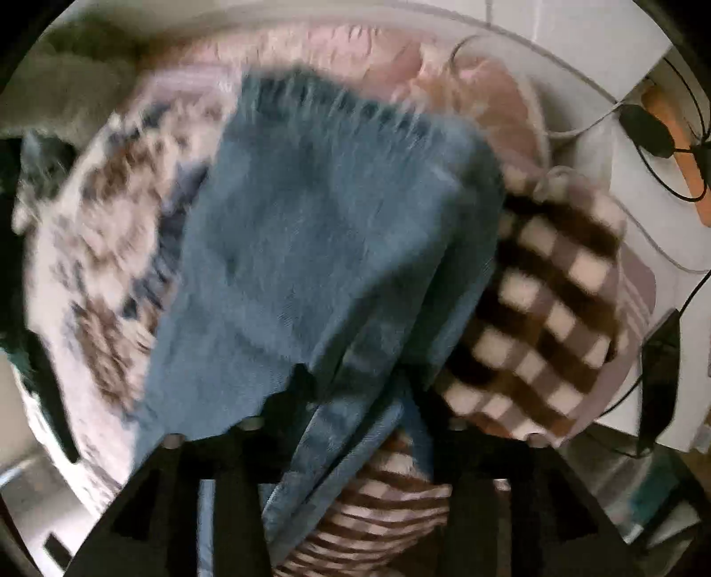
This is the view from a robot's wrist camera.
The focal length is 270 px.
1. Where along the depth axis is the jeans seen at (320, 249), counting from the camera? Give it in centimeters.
12.3 cm
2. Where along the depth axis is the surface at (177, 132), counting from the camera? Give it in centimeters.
17.6 cm
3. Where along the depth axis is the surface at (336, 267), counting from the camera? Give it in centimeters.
12.0 cm
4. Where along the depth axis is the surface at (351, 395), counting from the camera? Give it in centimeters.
11.4 cm
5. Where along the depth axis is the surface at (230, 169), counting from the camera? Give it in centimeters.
13.3 cm
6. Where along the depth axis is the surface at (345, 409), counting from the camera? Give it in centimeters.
11.5 cm
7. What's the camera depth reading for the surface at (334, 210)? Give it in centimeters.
12.2 cm
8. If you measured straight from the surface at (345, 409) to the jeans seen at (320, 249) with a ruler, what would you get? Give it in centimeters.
7.3 cm
